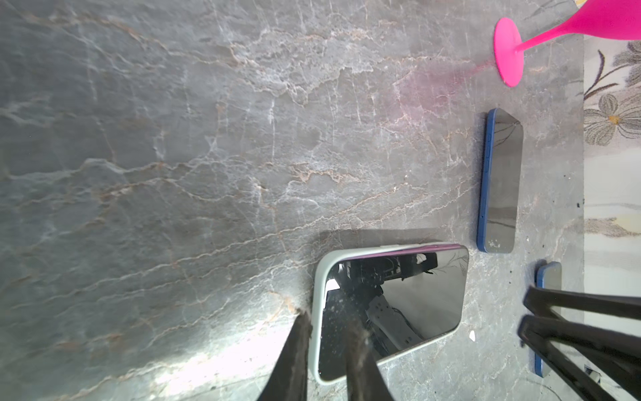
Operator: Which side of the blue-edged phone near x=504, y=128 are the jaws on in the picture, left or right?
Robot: left
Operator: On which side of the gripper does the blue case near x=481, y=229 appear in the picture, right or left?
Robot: right
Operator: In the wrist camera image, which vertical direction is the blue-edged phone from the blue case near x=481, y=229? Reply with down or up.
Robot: up
